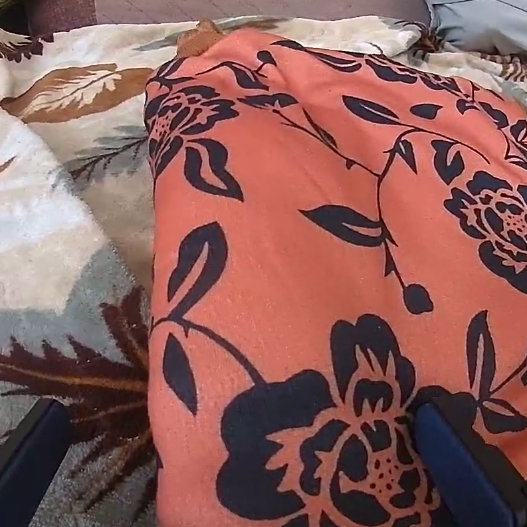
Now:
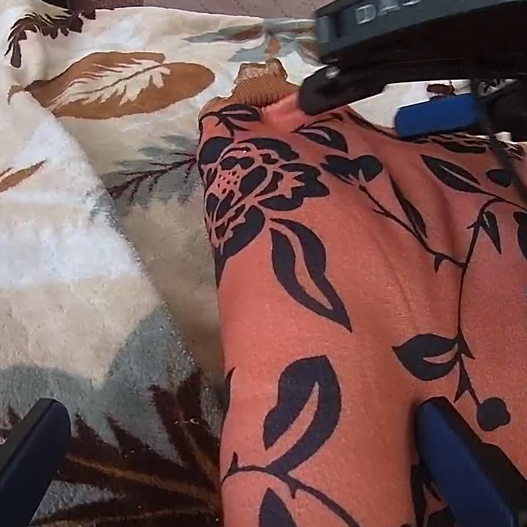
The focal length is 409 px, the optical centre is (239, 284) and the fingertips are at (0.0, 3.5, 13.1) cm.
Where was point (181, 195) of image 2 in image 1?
[130, 169]
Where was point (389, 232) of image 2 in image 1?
[296, 139]
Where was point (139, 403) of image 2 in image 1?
[91, 319]
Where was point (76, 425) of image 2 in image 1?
[42, 349]
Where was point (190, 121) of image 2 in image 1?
[138, 112]
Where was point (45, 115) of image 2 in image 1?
[14, 121]
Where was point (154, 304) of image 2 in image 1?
[102, 242]
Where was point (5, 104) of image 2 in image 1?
out of view
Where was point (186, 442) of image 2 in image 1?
[129, 343]
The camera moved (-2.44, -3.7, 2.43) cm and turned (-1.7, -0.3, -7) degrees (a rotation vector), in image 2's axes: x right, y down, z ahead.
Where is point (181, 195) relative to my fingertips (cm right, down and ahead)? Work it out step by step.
Match in image 1: (130, 169)
Lens distortion: too large to triangulate
Depth by eye: about 20.0 cm
Right of the camera: about -2.9 cm
Down from the camera: about -4.5 cm
From the fingertips = (right, down, depth) - fingertips = (-2.9, -4.5, 20.0) - (0.0, 3.5, 13.1) = (-2.9, -8.0, 6.9) cm
Would closing now pinch that exact spot? no
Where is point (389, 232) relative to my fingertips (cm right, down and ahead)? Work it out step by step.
Match in image 1: (296, 139)
Lens distortion: small
Corrected for the turn = (296, 139) rotated by (1.7, 0.3, 7) degrees = (317, 133)
Disparity in y = 133 - 232 = -99 px
Pixels from centre = 133 - 284 = -151 px
Depth = (focal length * move down - pixels from centre * move ahead) / disparity = (409 * (-3.7) - (-151) * 2.43) / (-99) = (-1513.3 - (-366.93)) / (-99) = -1146.37 / (-99) = 11.6 cm
Right of the camera: about 4.4 cm
Down from the camera: about -1.5 cm
From the fingertips = (right, down, depth) - fingertips = (4.4, -1.5, 11.6) - (0.0, 3.5, 13.1) = (4.4, -5.0, -1.5) cm
Would closing now pinch that exact spot? no
